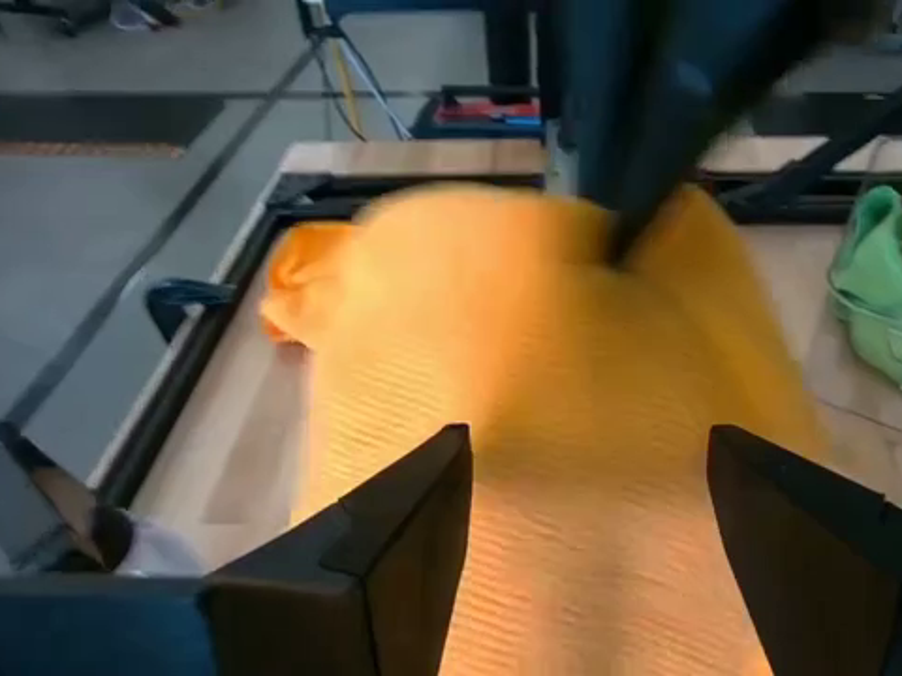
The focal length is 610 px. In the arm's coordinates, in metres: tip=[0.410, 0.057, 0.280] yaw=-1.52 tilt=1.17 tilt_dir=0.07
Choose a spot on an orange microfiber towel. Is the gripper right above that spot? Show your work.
Orange microfiber towel: at (459, 308)
Going straight down, the gripper lands at: (593, 467)
Offset right in the image ≈ -0.026 m
Offset up in the image ≈ 0.032 m
Image right, in the arm's axes = (cos(yaw), sin(yaw)) = (cos(-1.52), sin(-1.52)) = (0.051, -0.999)
Image up, in the arm's axes = (-sin(yaw), cos(yaw)) = (0.999, 0.051)
Move = offset right × image right + offset up × image up = -0.026 × (0.051, -0.999) + 0.032 × (0.999, 0.051) = (0.031, 0.028) m
Goal = tip + move = (0.410, 0.057) + (0.031, 0.028) = (0.441, 0.085) m
Length of the move = √(0.031² + 0.028²) = 0.042 m
Lined up (within 0.02 m)? 0.042 ≥ 0.02, so no
